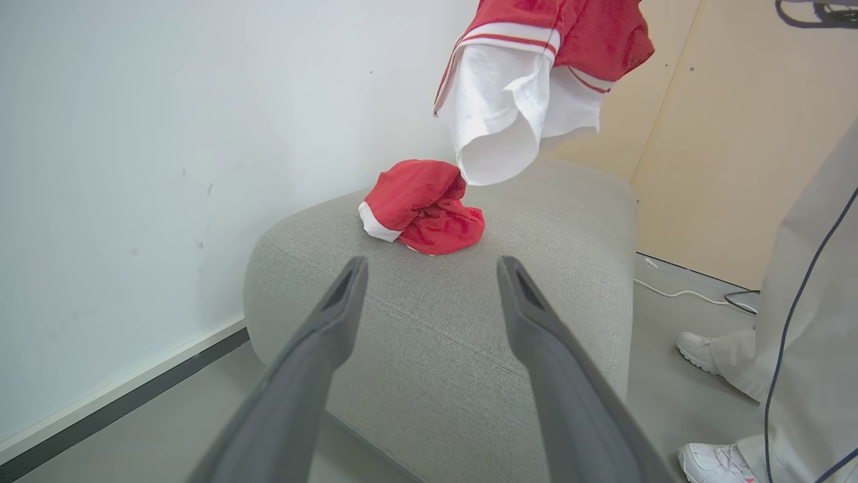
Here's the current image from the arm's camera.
Measured across, the red garment comes to 12.2 cm.
A ruler laid along the red garment would read about 17.8 cm.
The 3D distance between the beige panel and the red garment comes to 138.1 cm.
In terms of distance to the camera, between the red garment and the beige panel the larger belongs to the beige panel.
